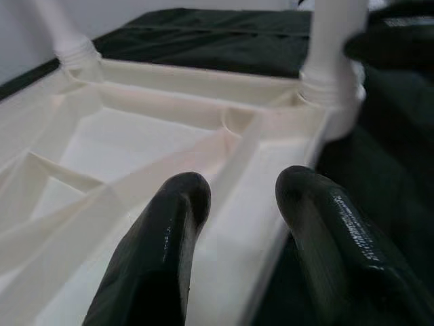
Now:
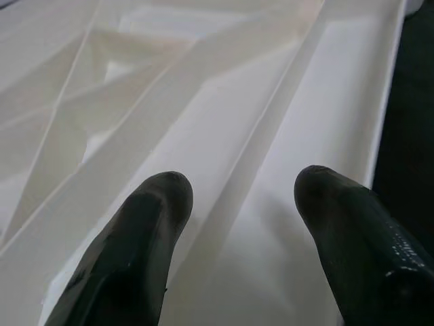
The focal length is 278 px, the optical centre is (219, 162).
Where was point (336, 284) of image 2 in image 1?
on the gripper
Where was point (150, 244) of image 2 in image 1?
on the gripper
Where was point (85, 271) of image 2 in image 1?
on the gripper
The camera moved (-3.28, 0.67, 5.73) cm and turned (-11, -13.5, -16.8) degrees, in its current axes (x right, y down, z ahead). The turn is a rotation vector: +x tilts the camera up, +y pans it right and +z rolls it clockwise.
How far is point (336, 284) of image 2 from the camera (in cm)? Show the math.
Match in image 1: it moves with the camera, so can't triangulate
Depth by eye ≈ 7.2 cm
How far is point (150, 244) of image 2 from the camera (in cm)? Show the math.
Match in image 1: it moves with the camera, so can't triangulate
Depth by eye ≈ 6.2 cm
